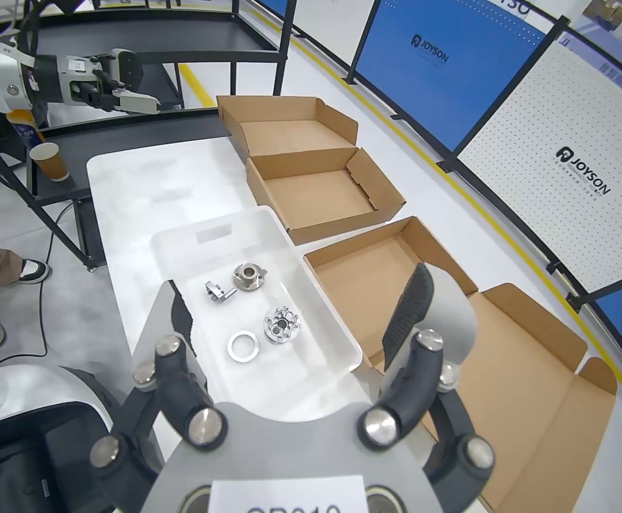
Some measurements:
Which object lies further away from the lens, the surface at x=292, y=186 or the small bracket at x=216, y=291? surface at x=292, y=186
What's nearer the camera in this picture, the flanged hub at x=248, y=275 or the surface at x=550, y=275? flanged hub at x=248, y=275
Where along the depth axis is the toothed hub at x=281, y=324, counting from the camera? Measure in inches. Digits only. 15.2
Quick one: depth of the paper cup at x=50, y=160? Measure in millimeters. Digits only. 627
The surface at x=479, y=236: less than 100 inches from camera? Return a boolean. true
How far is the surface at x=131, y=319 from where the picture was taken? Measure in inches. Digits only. 13.3
